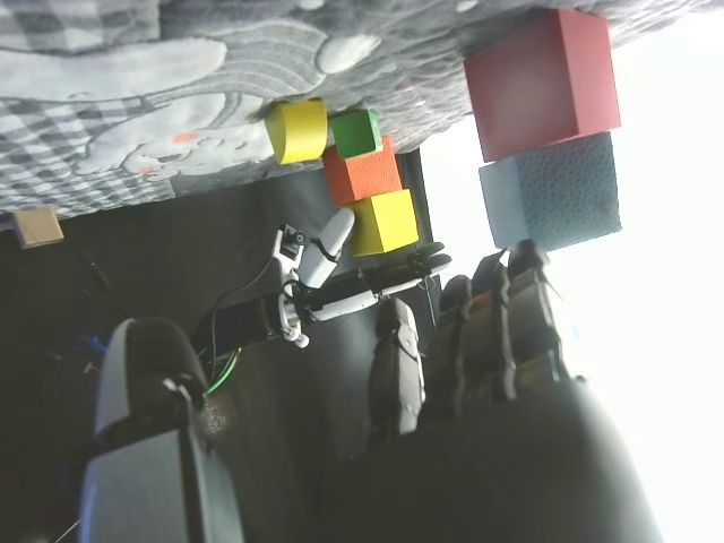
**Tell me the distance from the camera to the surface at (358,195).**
37 centimeters.

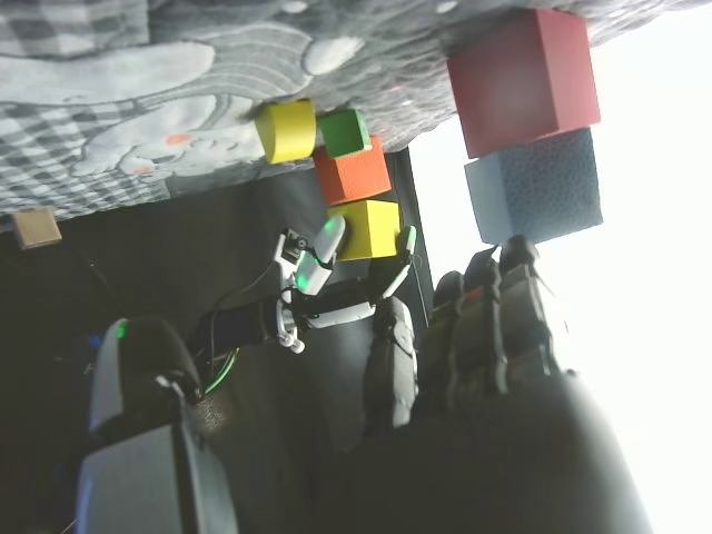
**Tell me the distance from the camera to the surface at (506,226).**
21 centimeters.

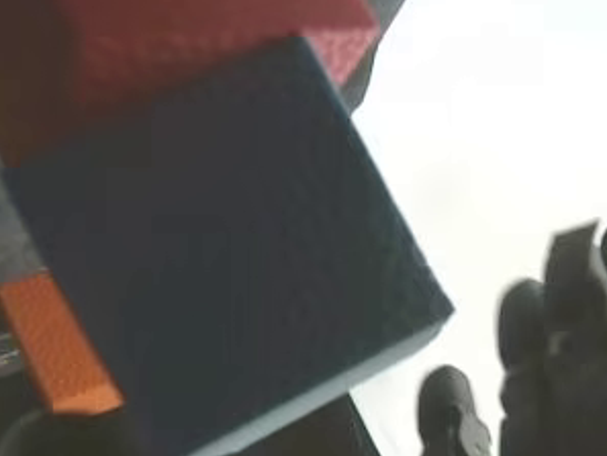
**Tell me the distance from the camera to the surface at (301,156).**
10 centimeters.

